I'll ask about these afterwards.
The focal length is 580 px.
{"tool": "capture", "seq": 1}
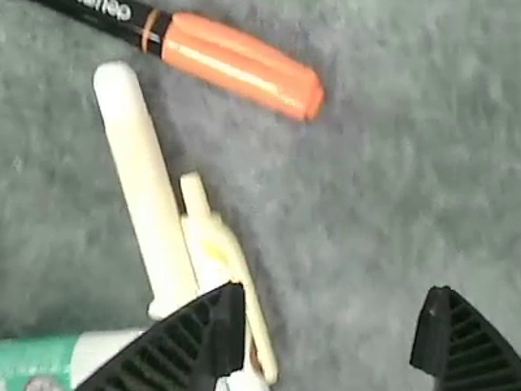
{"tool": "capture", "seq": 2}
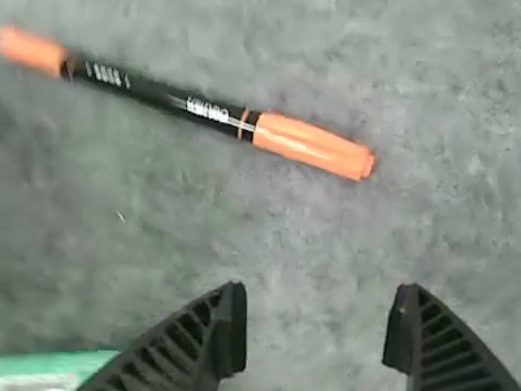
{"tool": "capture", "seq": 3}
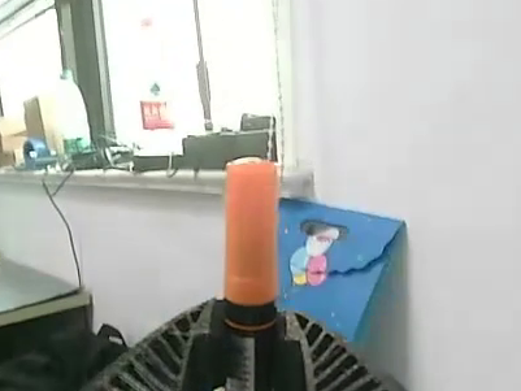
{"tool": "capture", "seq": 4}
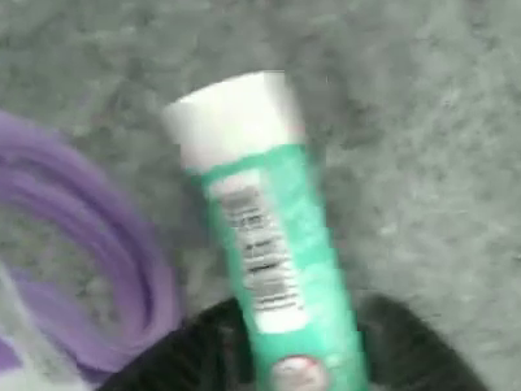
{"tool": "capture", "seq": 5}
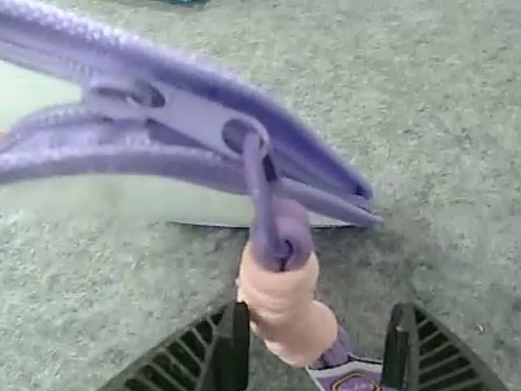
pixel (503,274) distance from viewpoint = 236 millimetres
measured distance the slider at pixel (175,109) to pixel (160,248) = 204 millimetres
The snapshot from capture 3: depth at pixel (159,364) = 103 millimetres
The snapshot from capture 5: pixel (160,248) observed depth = 305 millimetres
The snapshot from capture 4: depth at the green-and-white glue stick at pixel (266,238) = 104 millimetres
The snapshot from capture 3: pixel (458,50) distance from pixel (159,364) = 501 millimetres
